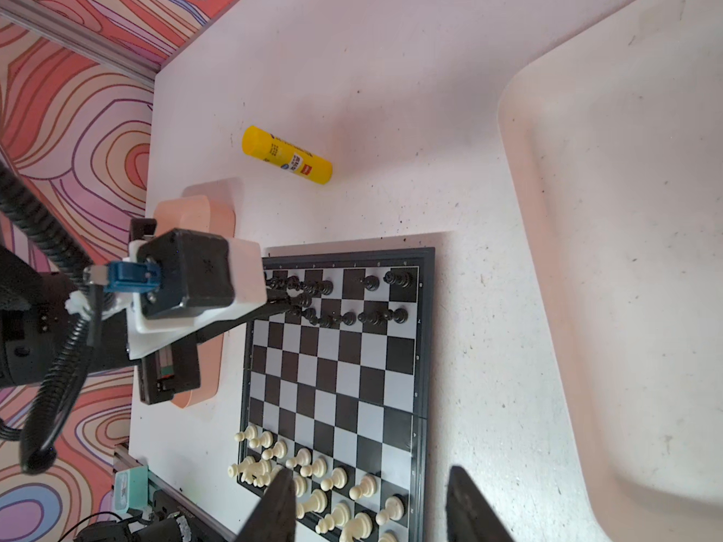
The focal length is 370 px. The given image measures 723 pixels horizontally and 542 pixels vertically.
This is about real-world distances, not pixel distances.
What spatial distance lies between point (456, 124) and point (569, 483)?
263 millimetres

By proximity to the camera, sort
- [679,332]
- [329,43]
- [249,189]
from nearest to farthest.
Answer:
[679,332] → [329,43] → [249,189]

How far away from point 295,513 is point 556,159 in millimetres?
259

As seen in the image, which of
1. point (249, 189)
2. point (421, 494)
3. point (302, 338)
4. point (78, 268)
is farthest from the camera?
point (249, 189)

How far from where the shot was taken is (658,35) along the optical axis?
21.8cm

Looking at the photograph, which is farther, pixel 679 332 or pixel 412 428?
pixel 412 428

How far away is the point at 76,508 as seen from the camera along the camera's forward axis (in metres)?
0.683

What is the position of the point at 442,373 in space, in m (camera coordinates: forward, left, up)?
(0.296, -0.066, -0.079)

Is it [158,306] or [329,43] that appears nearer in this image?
[158,306]

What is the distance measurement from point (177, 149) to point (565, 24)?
24.66 inches

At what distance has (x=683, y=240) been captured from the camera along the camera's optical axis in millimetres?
206

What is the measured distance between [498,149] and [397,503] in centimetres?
27.1

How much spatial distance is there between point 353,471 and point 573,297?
225 mm

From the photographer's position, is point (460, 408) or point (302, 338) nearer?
point (460, 408)

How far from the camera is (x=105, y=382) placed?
2.376 ft

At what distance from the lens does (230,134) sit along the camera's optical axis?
1.810 ft

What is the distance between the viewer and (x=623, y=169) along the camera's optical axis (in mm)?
228

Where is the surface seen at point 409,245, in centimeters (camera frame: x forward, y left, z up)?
(32.9, -4.3, 2.1)

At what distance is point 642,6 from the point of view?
20.3cm

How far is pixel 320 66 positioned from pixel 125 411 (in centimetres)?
73.0

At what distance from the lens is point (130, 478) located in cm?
61.3

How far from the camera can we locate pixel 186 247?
5.94 inches

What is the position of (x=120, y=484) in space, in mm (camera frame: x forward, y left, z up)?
(629, 415, -345)
